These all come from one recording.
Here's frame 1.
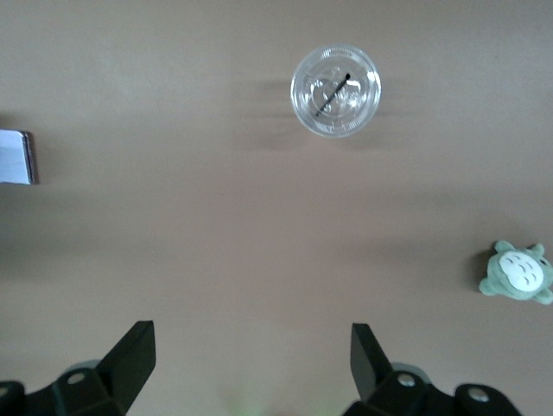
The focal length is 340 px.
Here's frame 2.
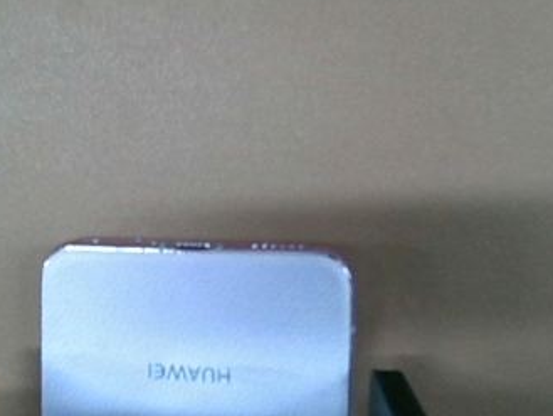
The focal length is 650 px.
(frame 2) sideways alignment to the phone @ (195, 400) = Right: 0.3 centimetres
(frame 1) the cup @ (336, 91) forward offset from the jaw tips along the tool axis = 22.4 centimetres
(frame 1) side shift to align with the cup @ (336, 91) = Right: 7.7 centimetres
